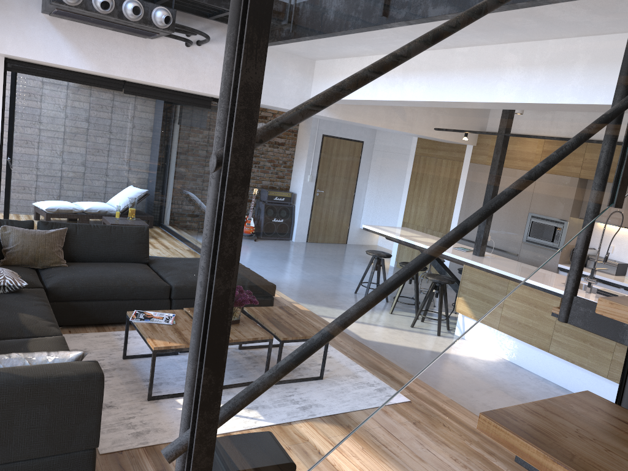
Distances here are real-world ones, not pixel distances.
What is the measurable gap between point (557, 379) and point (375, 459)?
9.56 feet

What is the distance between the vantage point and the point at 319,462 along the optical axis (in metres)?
0.78

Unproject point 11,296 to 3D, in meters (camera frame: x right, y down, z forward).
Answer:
(-2.03, 0.35, 3.65)

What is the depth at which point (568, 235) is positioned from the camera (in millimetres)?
982

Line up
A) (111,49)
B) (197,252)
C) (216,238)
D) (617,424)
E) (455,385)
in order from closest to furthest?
(216,238) → (617,424) → (455,385) → (111,49) → (197,252)

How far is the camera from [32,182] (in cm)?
624

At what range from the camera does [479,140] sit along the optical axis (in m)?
0.80

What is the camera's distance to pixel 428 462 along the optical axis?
313 cm

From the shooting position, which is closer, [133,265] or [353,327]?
[353,327]

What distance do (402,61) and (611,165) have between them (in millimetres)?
542

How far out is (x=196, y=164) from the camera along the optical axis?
6679mm

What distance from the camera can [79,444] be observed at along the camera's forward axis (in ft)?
7.73

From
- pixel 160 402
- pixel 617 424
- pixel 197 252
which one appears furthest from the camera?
pixel 197 252

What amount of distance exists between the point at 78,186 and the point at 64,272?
2.32 metres

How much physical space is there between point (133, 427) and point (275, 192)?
9.05ft

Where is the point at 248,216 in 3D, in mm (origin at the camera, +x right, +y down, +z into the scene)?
(-76, -32, 631)

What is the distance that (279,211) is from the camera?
2.14ft

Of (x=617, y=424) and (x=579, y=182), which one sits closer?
(x=617, y=424)

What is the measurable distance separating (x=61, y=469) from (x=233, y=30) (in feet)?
7.65

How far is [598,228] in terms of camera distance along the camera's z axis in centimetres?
723

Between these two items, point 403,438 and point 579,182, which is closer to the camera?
point 579,182

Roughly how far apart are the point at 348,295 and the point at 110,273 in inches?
165

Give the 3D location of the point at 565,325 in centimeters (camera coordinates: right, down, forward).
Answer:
(234, 77, 507)
